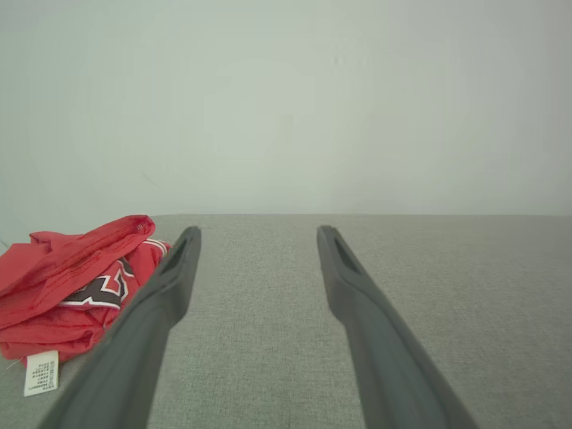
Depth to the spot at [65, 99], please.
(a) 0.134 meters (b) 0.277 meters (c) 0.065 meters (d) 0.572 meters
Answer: d
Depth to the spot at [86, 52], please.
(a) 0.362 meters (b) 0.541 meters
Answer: b
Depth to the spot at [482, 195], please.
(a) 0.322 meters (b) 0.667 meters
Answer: b
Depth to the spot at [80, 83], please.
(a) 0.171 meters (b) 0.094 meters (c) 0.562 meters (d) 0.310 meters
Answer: c
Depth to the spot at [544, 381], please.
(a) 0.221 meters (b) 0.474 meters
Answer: a
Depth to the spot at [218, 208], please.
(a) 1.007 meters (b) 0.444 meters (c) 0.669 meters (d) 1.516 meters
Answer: c
